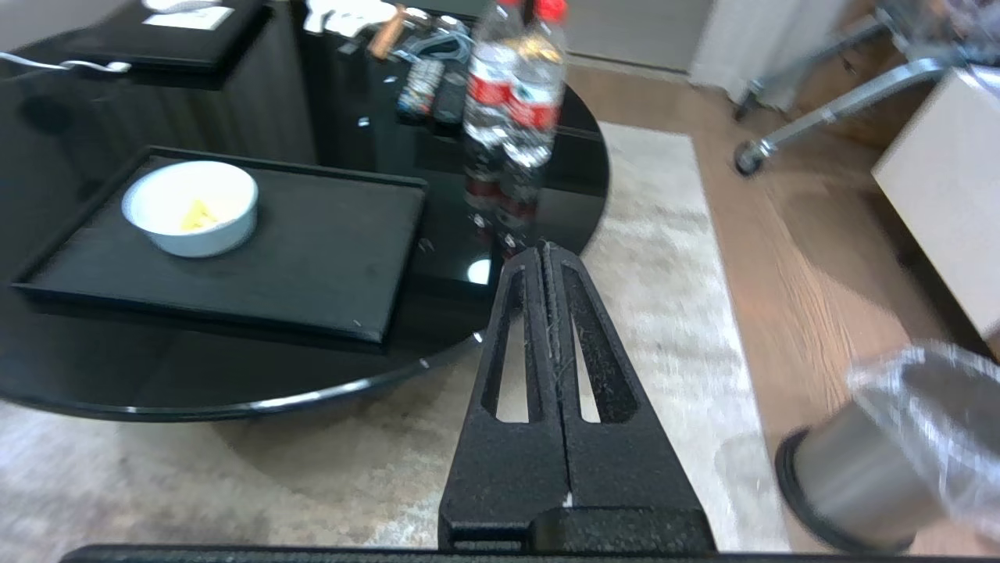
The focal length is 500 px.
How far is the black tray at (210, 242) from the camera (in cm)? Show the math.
True size ≈ 35.9 cm
Opposite edges: (66, 225), (405, 266)
Size in pixels = √((405 - 66)² + (266 - 225)²) = 341 px
Depth = focal length × true size / size in pixels = 500 × 35.9 / 341 = 52.6 cm
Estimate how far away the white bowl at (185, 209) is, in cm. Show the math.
True size ≈ 13.2 cm
Opposite edges: (122, 209), (255, 209)
Size in pixels = 255 - 122 = 133 px
Depth = focal length × true size / size in pixels = 500 × 13.2 / 133 = 49.6 cm
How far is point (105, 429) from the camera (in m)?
0.850
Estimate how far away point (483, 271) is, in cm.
55.9
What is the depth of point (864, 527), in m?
0.801
